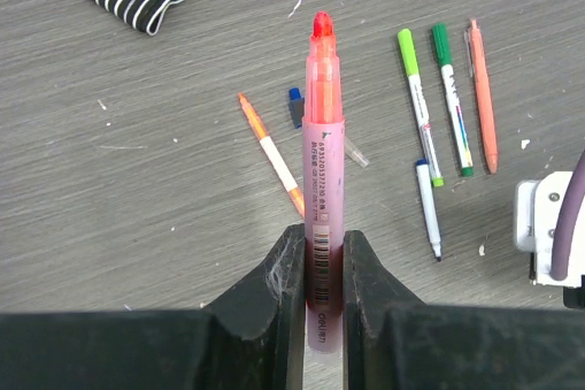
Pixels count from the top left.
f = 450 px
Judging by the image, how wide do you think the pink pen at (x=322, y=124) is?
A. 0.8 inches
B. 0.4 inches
B

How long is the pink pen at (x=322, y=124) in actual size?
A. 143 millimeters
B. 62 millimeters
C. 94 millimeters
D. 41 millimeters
C

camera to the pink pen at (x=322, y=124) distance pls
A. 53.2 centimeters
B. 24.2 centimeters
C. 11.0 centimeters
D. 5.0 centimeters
C

